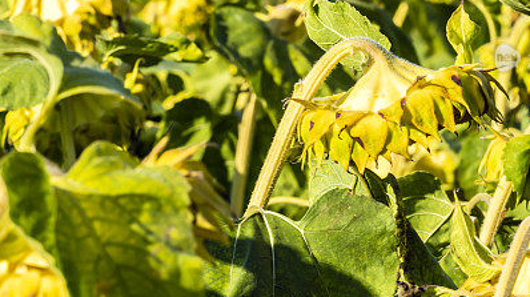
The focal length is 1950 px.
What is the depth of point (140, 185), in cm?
156.7
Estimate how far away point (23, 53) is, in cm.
184.4
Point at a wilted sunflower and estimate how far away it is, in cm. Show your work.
Pixel: (394, 112)
Opposite edges: (298, 136), (493, 83)
Apparent size = √((493 - 298)² + (136 - 83)²) = 202 px
True size ≈ 20.2 cm
Depth = focal length × true size / apparent size = 1950 × 20.2 / 202 = 195.0 cm
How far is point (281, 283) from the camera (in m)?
2.050
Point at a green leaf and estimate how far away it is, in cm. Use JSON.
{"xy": [124, 263], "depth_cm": 156.2}
